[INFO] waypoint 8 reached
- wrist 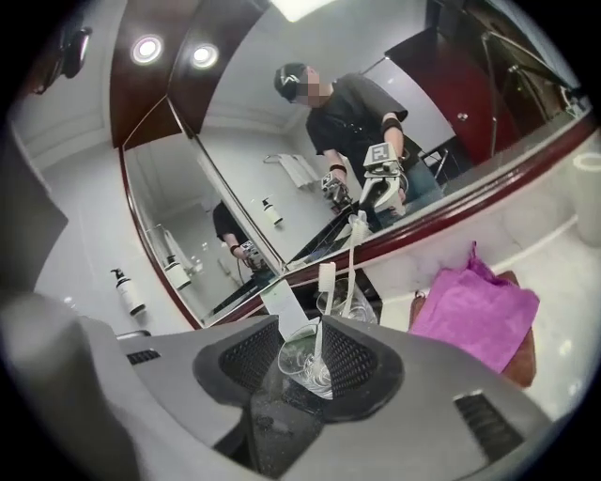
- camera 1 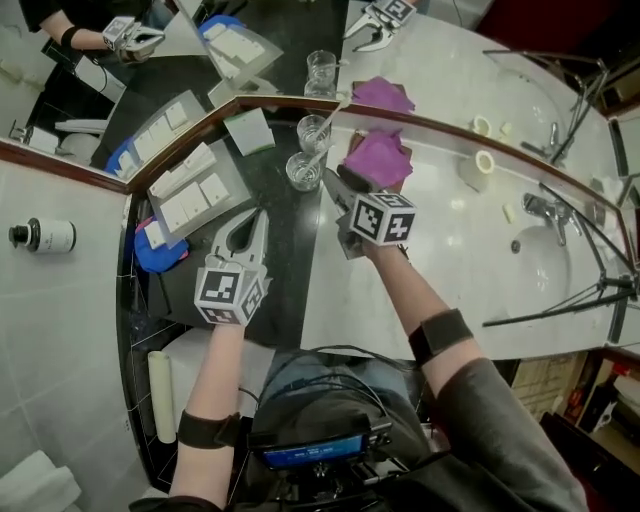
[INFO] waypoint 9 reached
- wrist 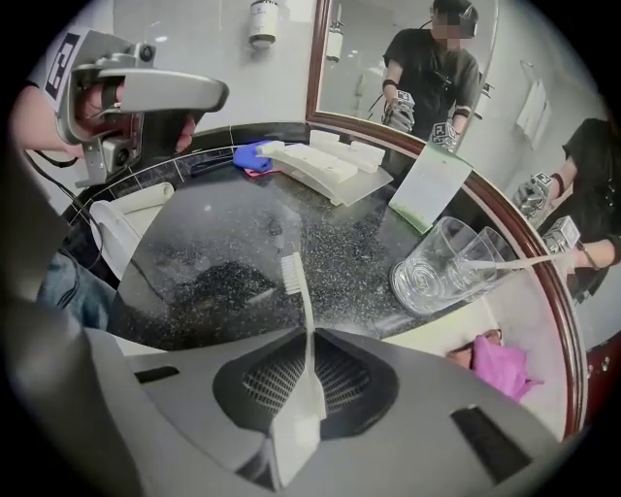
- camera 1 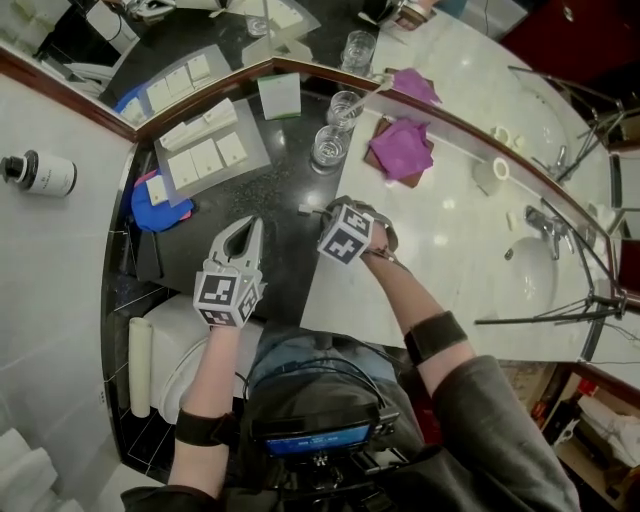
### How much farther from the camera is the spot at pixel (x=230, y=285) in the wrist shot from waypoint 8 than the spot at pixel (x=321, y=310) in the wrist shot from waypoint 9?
140.3 centimetres

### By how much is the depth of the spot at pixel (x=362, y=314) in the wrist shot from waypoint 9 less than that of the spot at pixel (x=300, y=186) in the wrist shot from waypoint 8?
105.1 centimetres

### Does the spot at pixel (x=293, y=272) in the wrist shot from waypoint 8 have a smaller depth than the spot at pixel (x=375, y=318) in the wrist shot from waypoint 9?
no

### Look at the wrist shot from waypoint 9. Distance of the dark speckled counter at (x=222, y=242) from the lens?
roughly 19.1 centimetres

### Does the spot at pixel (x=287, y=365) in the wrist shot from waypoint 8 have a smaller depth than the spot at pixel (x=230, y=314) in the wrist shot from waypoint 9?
no

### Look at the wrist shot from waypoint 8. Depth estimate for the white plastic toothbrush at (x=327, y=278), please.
roughly 14.8 centimetres

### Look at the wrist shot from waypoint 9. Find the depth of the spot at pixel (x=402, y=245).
roughly 21.5 centimetres

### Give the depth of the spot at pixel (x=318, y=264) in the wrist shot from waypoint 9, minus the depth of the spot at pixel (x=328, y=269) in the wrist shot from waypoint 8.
3.2 centimetres

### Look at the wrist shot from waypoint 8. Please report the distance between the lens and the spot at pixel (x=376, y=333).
roughly 6.7 centimetres

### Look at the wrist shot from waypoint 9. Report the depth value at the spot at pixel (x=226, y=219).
roughly 21.8 centimetres

